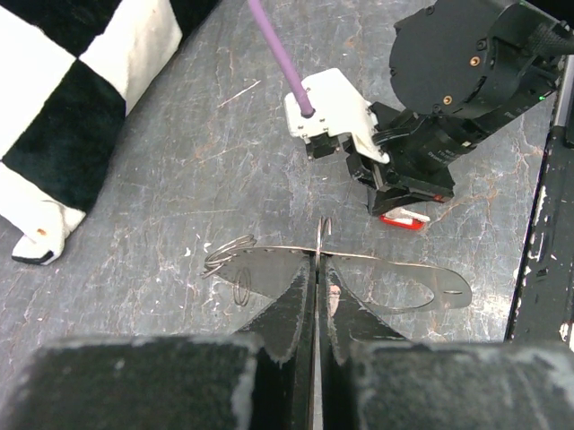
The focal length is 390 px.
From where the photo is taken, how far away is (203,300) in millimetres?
440

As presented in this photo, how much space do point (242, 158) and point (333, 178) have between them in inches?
4.85

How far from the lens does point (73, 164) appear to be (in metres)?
0.48

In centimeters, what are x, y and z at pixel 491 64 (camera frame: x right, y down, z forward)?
(9.9, -7.3, 17.9)

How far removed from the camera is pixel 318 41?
543 mm

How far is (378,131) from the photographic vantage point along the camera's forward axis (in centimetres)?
29.1

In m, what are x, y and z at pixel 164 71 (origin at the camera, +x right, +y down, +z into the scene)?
(-0.183, -0.217, 0.601)

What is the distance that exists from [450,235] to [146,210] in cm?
36.8

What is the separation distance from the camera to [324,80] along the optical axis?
26.7 centimetres

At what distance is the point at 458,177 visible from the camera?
41.0 cm

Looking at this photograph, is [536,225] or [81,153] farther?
[81,153]

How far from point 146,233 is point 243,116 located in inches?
7.70

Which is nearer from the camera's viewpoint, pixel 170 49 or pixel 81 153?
pixel 81 153

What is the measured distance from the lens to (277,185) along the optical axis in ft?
1.54

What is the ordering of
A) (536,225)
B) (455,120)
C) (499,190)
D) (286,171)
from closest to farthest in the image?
(455,120)
(536,225)
(499,190)
(286,171)

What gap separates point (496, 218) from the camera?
1.255ft

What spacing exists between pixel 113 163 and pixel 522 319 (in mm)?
532

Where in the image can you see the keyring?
(319,238)
